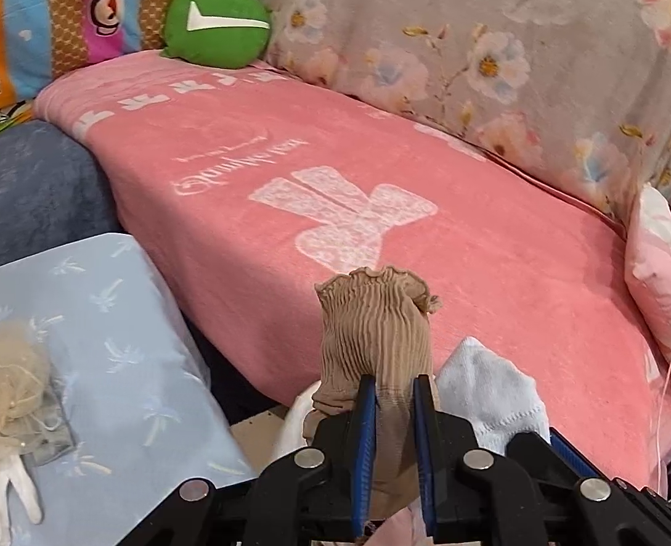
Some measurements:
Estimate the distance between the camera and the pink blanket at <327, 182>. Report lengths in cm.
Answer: ~60.0 cm
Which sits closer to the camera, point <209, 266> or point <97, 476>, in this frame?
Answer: Point <97, 476>
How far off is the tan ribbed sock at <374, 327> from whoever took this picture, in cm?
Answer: ~13.8 cm
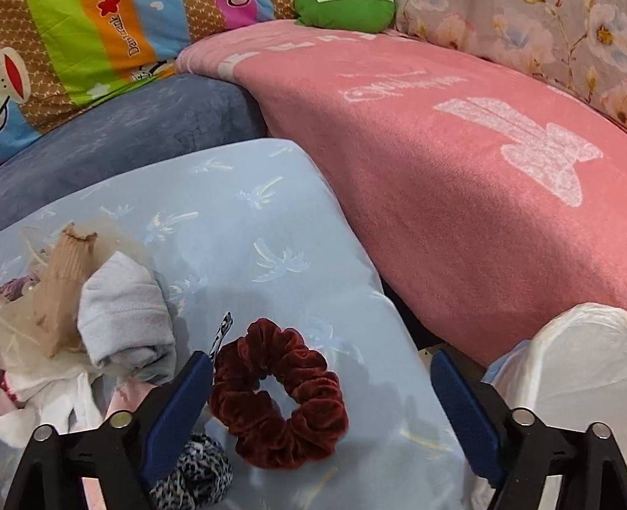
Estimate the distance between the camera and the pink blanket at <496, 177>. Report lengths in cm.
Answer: ~25.1 cm
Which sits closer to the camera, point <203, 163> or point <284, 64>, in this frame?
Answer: Point <203, 163>
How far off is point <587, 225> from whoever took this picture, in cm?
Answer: ~20.3 cm
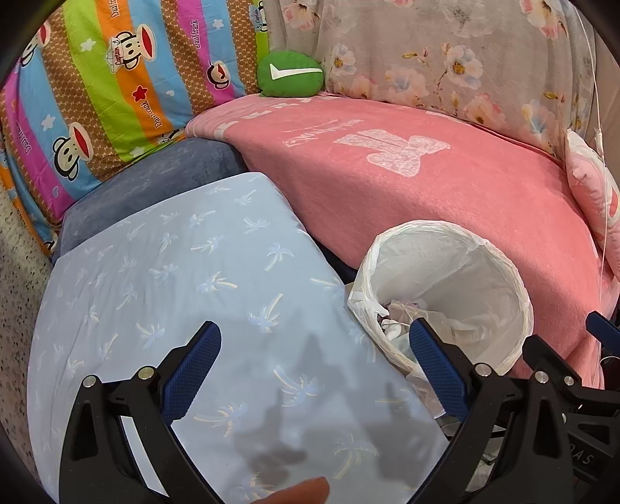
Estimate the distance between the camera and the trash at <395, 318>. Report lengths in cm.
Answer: ~38.7 cm
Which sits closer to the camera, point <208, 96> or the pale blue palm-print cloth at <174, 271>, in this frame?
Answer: The pale blue palm-print cloth at <174, 271>
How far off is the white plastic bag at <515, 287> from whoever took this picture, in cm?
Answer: ~24.5 cm
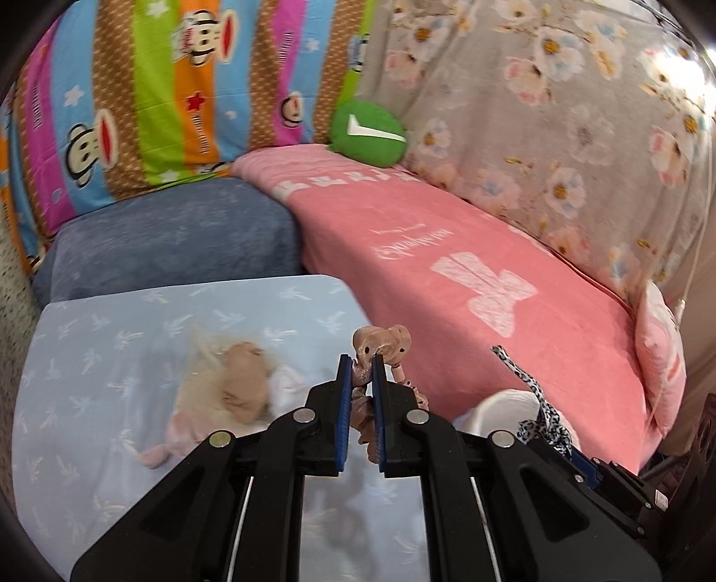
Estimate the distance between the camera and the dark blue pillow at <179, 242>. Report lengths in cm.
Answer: ~52.4 cm
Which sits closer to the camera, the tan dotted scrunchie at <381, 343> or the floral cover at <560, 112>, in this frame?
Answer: The tan dotted scrunchie
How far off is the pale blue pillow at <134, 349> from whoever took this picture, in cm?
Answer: ~29.3 cm
